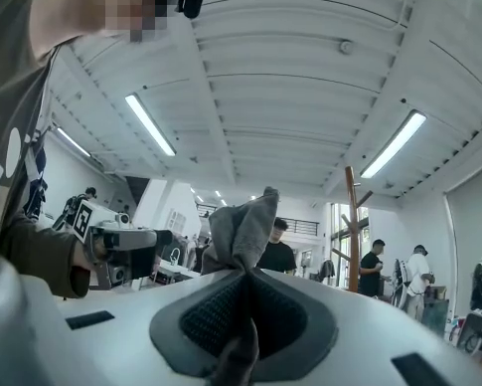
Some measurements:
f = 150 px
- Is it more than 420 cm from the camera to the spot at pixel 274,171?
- no
